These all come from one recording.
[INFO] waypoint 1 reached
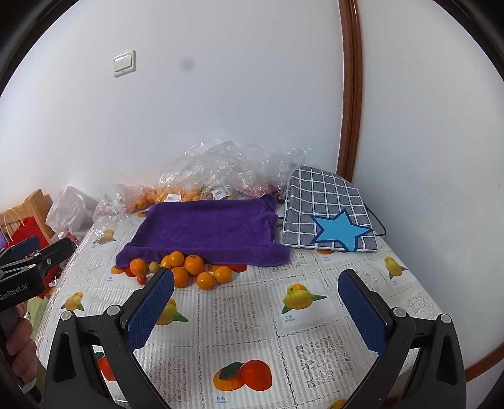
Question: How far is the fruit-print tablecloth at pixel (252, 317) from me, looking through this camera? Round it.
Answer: roughly 29 centimeters

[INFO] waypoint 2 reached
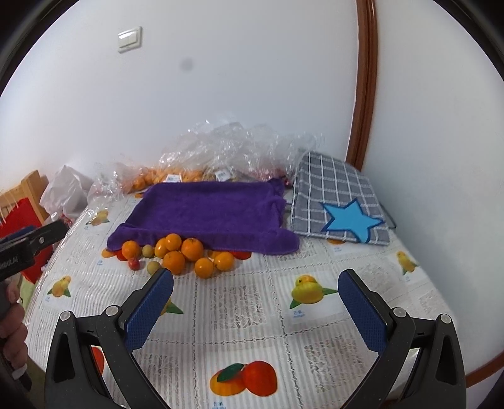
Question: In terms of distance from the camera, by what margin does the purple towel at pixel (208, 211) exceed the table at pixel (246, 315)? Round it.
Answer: roughly 20 centimeters

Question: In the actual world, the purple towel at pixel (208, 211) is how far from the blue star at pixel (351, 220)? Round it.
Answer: roughly 34 centimeters

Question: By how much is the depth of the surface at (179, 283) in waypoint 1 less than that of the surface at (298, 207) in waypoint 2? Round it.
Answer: 13 centimeters

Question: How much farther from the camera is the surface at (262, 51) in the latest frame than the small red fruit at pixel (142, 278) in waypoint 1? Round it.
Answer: 12 centimeters

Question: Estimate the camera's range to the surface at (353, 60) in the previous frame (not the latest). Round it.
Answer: roughly 48 centimeters

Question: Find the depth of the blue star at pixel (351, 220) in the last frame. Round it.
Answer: roughly 41 centimeters

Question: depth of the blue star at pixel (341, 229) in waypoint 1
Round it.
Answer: roughly 45 centimeters

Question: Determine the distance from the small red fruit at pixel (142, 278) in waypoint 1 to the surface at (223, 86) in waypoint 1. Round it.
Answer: roughly 60 centimeters

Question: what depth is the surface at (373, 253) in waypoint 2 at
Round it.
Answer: roughly 35 centimeters

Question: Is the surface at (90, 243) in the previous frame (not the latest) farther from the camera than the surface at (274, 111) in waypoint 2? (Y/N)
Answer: N

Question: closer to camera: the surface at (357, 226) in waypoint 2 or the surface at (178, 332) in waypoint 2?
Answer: the surface at (178, 332) in waypoint 2

